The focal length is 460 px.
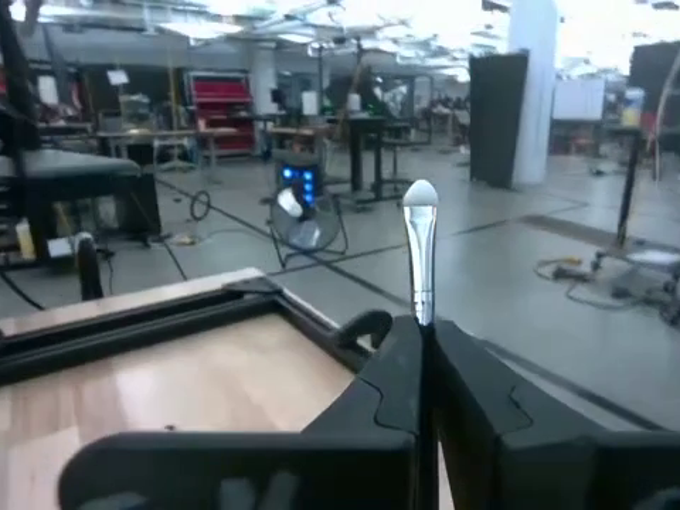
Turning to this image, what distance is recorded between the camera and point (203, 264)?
10.622 feet

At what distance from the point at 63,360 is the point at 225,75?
5.487 meters

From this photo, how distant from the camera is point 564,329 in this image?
2253 mm

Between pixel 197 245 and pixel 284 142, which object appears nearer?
pixel 197 245

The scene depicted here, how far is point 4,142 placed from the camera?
0.810 ft

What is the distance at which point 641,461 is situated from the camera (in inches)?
1.33

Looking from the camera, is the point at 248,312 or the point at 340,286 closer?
the point at 248,312

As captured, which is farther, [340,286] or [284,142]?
[284,142]

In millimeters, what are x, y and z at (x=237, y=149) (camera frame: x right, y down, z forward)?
(-1239, -1288, 5751)

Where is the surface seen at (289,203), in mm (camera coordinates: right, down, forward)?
(-355, -374, 3380)

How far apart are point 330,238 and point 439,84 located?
9.919 feet

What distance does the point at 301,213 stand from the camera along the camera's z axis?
3355mm

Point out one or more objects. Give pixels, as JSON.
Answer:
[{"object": "slim brush", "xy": [420, 262]}]

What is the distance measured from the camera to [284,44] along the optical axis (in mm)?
5255

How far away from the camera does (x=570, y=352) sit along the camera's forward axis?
2.047 metres

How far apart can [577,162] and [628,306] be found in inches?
125.26

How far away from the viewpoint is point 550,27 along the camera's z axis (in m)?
4.611

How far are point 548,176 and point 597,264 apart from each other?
2.641 meters
